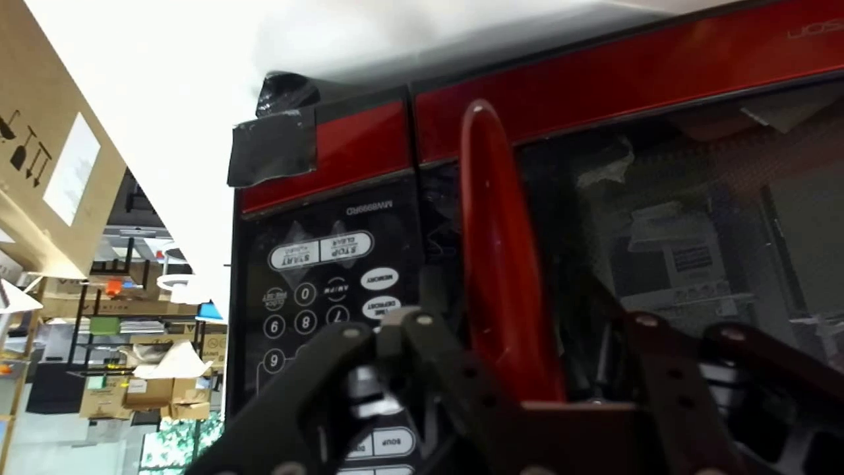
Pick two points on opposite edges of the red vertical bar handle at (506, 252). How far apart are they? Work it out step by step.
Actual span: about 2.5 cm
Endpoints: (464, 261), (536, 247)
Span in the image = sqrt((536 - 464)^2 + (261 - 247)^2) = 73 px
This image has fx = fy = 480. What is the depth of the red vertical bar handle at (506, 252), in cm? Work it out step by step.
Depth = focal length * actual span / span in the image = 480 * 2.5 / 73 = 16.4 cm
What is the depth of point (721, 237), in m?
0.191
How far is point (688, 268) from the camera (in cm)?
19.0
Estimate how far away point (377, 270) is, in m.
0.217
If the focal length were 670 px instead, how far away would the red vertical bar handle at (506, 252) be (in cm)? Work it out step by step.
Depth = focal length * actual span / span in the image = 670 * 2.5 / 73 = 22.9 cm
